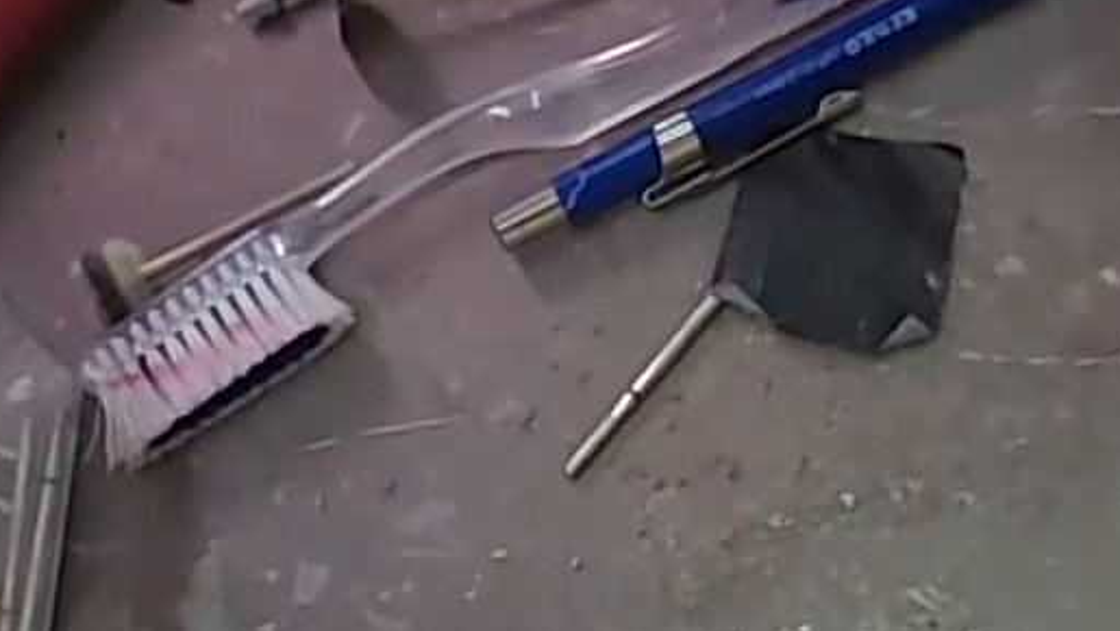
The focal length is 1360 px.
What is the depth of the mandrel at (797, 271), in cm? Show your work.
Endpoints: (566, 478), (963, 153)
Real size ~ 7.5 cm
Size in pixels = sqrt((963 - 566)**2 + (478 - 153)**2) = 513 px
Distance from the camera = focal length * real size / size in pixels = 1360 * 7.5 / 513 = 19.9 cm
